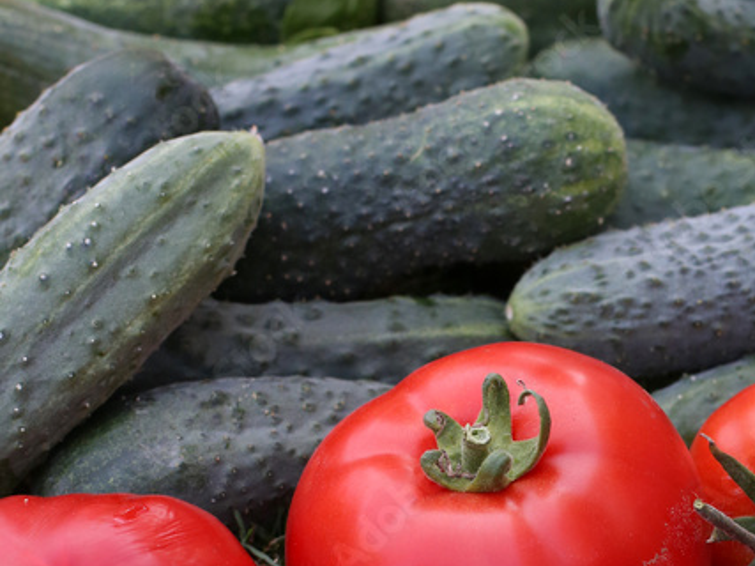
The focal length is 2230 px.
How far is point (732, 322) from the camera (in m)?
0.553
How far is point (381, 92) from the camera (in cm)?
59.0
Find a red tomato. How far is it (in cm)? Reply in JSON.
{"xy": [506, 545], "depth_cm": 43.3}
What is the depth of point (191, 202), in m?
0.505
